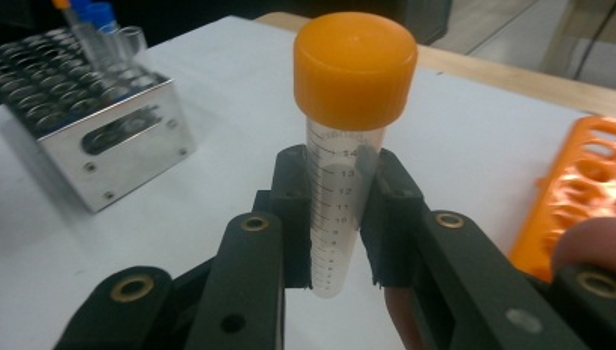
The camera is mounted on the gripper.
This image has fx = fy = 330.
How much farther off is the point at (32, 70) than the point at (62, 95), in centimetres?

4.1 centimetres

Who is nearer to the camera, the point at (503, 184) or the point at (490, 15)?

the point at (503, 184)

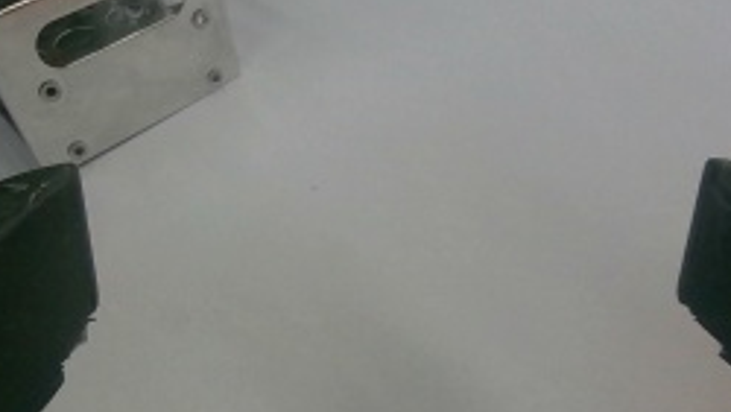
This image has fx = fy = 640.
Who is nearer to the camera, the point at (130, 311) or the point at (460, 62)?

the point at (130, 311)

